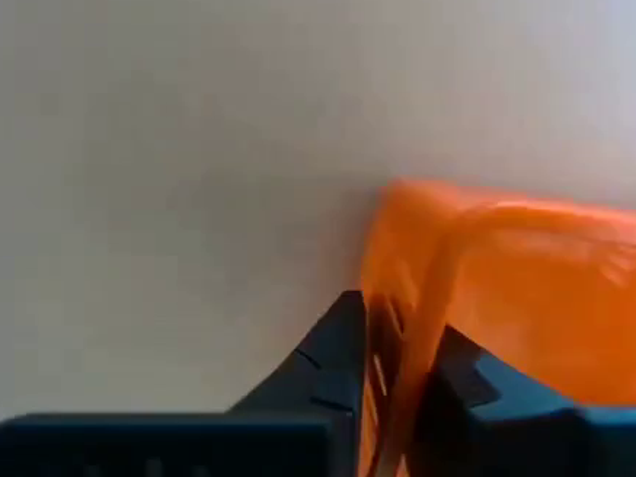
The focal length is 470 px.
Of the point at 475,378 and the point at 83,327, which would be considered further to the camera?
the point at 83,327

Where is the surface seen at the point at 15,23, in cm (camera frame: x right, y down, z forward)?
(-5.5, -3.9, 8.9)

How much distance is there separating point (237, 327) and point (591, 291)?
0.10 meters

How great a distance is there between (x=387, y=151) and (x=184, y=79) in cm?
4.9

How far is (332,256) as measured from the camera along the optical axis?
0.12 metres

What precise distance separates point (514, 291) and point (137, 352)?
4.07 inches

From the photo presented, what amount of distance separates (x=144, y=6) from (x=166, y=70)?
0.039 ft

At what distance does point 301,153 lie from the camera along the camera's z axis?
4.33 inches

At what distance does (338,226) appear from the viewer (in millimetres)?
120

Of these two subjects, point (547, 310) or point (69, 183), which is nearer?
point (69, 183)

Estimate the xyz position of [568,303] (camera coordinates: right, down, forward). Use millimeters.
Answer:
(74, 19, 136)

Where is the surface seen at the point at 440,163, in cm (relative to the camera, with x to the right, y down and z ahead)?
(3.1, -1.9, 11.9)

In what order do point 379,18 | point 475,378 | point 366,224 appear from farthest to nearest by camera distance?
point 366,224, point 379,18, point 475,378

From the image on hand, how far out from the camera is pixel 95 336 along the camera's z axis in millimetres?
118

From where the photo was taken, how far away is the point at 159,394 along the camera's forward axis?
12.9cm

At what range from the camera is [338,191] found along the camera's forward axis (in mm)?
116

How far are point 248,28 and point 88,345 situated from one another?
0.08 meters

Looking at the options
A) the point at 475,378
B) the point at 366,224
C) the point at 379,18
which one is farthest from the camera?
the point at 366,224

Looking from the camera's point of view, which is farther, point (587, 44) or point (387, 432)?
point (587, 44)

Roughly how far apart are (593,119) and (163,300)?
0.12 m

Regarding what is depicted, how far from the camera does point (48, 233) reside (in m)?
0.10

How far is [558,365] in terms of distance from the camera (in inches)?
5.61

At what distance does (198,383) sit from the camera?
0.429 ft
